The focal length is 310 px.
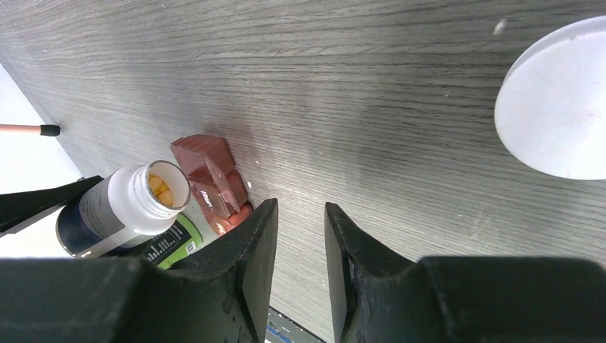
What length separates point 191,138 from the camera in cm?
21.5

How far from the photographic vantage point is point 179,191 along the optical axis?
0.671 ft

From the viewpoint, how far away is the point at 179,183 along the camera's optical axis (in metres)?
0.207

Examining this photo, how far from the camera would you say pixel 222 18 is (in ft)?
0.484

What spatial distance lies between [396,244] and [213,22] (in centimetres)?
14.6

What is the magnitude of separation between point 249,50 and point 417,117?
0.086m

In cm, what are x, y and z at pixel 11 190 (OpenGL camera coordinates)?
(-60.4, -3.7, -63.1)

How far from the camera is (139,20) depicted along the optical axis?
19.1 centimetres

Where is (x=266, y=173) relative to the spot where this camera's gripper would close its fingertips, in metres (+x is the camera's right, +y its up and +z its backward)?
(-0.022, 0.016, -0.051)

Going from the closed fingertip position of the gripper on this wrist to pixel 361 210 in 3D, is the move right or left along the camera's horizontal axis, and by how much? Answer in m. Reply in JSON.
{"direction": "right", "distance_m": 0.033}

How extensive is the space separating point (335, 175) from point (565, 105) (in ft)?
0.327

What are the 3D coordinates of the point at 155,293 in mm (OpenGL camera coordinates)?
(-18, -15, -38)

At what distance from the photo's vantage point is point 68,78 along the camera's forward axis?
34.4 cm

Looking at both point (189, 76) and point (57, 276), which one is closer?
point (57, 276)

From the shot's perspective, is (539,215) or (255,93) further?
(255,93)

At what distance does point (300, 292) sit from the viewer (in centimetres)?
27.8

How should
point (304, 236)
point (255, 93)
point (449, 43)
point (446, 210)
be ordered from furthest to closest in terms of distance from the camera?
point (304, 236)
point (255, 93)
point (446, 210)
point (449, 43)

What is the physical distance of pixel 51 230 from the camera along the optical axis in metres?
0.701

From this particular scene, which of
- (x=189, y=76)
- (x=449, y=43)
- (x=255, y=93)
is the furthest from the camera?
(x=189, y=76)

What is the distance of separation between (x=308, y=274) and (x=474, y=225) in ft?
0.490

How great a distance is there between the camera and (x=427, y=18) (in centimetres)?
9.4

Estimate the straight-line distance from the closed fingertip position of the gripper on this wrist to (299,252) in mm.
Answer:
95

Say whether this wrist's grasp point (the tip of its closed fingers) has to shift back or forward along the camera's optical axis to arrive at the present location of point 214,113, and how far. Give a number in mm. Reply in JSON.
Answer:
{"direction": "forward", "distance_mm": 48}

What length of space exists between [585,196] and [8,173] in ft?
2.838

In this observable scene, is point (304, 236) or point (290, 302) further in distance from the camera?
point (290, 302)

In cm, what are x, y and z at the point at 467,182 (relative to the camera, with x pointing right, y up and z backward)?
(6.2, -0.4, -11.7)
